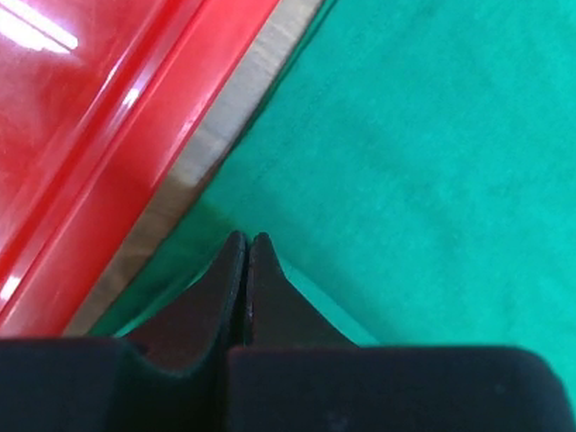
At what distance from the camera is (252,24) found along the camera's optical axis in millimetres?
114

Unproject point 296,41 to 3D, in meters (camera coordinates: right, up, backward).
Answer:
(0.003, 0.064, -0.197)

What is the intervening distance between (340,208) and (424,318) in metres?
0.064

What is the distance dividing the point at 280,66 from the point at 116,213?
0.103 metres

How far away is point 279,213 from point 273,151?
0.078 ft

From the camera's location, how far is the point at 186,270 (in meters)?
0.203

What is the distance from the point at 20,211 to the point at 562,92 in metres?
0.218

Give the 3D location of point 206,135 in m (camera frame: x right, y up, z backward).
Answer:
(-0.029, 0.029, -0.195)

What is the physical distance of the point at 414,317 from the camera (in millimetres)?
237

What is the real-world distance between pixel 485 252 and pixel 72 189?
0.169 meters

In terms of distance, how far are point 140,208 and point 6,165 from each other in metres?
0.083

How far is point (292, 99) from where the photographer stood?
0.654 feet

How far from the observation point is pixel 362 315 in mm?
229

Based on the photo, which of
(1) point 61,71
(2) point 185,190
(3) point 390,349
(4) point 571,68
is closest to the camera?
(3) point 390,349

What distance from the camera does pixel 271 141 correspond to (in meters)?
0.201

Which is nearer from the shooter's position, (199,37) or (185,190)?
(199,37)

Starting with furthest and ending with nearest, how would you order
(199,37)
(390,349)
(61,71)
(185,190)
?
(185,190)
(61,71)
(199,37)
(390,349)

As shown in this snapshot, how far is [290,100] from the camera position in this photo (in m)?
0.200

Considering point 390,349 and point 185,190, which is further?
point 185,190

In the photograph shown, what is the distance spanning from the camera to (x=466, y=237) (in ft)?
0.771

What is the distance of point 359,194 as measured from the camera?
0.216 m

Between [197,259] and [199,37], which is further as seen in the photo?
[197,259]

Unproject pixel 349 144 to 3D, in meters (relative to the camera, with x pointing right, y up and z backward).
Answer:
(0.024, 0.028, -0.210)
